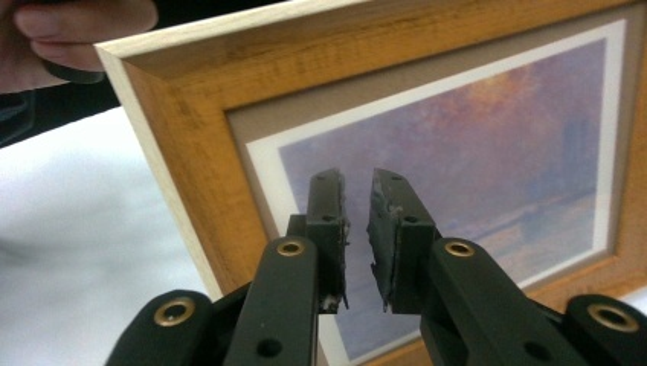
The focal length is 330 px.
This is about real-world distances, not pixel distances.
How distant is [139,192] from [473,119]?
310 mm

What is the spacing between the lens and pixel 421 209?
0.082m

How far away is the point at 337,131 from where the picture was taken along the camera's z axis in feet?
0.361

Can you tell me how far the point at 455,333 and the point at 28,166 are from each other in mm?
477

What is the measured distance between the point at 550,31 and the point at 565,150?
0.200ft

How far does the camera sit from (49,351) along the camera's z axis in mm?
224

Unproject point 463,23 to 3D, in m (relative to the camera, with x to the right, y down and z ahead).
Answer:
(0.054, -0.062, 0.128)

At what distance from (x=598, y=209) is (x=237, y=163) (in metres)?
0.208

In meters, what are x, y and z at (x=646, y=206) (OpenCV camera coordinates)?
(0.190, 0.014, 0.194)

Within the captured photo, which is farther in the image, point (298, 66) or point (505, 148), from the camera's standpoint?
point (505, 148)

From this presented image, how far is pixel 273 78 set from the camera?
103 mm

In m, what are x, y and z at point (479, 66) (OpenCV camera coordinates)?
(0.066, -0.049, 0.139)

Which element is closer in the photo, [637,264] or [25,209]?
[637,264]

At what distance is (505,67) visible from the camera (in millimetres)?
143

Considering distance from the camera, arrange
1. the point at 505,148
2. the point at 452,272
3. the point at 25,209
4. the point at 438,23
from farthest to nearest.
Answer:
the point at 25,209, the point at 505,148, the point at 438,23, the point at 452,272

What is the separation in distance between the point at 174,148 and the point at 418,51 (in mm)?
96

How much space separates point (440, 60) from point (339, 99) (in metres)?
0.055

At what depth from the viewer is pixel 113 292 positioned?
0.252m

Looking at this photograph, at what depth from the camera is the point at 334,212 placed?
81 mm

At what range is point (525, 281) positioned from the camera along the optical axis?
0.194 m

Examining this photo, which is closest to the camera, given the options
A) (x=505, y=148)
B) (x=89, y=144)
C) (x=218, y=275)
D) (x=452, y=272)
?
(x=452, y=272)

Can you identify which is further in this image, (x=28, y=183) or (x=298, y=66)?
(x=28, y=183)

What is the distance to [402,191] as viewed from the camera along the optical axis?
9.2 cm
